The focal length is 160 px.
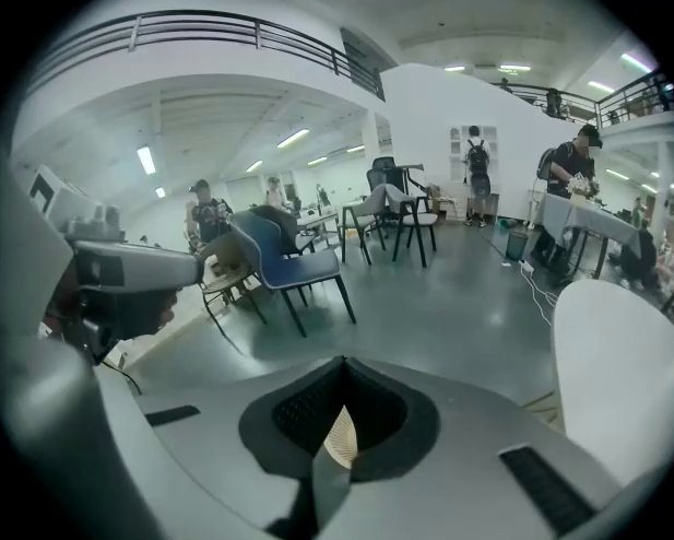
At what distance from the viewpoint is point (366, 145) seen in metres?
3.07

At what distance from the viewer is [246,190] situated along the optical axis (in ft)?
16.12

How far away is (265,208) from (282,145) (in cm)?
407.5

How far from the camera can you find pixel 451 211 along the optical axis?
113.45 inches

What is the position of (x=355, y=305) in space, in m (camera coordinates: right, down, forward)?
(0.145, 0.279, 1.268)

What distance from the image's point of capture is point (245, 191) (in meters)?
4.91

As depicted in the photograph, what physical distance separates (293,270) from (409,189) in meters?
2.67

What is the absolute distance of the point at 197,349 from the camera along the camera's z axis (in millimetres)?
1103

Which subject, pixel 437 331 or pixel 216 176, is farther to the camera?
pixel 216 176

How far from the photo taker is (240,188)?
480.7cm

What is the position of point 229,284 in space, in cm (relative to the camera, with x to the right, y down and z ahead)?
(-74.4, 9.8, 104.0)

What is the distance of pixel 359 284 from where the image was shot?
1512mm

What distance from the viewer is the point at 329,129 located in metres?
3.71

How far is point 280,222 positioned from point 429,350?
4.162 feet

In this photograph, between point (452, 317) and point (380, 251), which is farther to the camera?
point (380, 251)

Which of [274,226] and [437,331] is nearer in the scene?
[437,331]

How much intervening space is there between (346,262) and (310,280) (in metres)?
1.15

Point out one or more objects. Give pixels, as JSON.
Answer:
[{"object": "trash can", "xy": [339, 437]}, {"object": "people", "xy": [570, 169]}]
